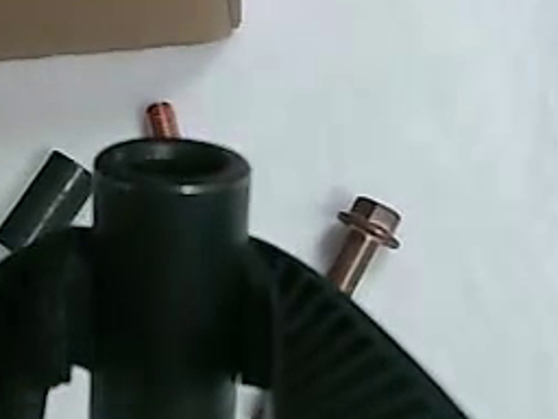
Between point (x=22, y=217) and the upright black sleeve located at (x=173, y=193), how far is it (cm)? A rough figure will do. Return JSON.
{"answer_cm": 18}
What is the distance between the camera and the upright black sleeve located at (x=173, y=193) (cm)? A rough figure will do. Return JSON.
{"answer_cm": 12}
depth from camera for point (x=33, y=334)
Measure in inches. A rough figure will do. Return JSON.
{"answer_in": 4}
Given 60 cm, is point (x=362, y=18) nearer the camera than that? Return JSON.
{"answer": true}
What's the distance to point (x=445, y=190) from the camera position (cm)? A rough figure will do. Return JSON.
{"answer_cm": 30}
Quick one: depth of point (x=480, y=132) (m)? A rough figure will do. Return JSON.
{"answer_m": 0.31}
